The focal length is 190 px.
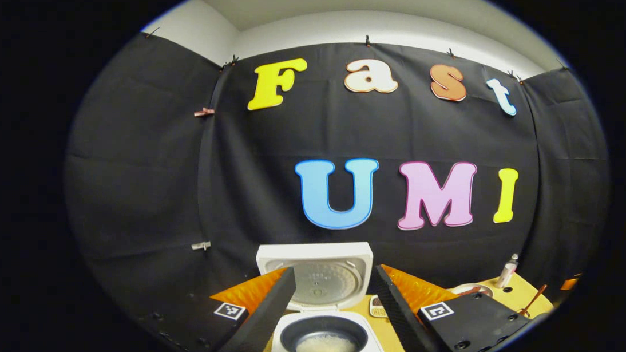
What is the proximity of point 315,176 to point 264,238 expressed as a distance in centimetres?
38.4

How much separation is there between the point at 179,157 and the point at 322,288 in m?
0.833

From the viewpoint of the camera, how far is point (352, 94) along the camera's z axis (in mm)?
701

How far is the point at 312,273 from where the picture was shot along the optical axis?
0.328m

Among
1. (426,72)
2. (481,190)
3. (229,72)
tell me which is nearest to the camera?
(481,190)

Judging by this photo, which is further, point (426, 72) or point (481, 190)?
point (426, 72)

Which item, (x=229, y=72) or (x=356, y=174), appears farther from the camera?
(x=229, y=72)

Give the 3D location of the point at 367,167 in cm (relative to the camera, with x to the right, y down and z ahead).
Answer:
(20.6, -3.6, 67.2)

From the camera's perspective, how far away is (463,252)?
0.527m

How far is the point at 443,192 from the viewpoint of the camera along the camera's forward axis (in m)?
0.588

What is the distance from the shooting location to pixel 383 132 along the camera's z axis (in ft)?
2.184

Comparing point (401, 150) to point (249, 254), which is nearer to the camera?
point (401, 150)

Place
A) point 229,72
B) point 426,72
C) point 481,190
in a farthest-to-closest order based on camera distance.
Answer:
point 229,72
point 426,72
point 481,190

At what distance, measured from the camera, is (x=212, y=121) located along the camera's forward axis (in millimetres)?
830

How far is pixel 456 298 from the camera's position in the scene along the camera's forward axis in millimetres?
52

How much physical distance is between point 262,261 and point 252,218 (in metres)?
0.475

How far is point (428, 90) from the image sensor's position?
619 mm

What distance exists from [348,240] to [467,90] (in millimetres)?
983

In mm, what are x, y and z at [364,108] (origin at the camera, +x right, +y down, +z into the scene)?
(203, -320, 687)

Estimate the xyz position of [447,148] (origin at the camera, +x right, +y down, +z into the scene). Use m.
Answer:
(0.535, -0.137, 0.584)

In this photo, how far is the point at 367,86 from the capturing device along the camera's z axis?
2.251 feet

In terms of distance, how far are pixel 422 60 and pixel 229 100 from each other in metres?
1.025

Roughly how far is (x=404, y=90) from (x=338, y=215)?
675mm
